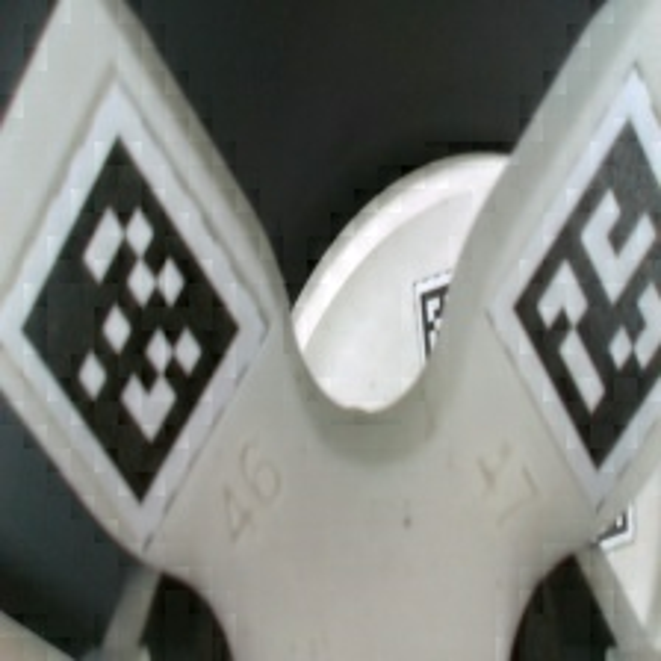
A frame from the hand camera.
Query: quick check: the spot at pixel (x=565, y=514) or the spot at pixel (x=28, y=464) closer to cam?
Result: spot at pixel (x=565, y=514)
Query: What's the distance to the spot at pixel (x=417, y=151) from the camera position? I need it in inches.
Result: 7.3
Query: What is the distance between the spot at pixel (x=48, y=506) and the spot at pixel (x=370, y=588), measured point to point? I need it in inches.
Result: 6.9
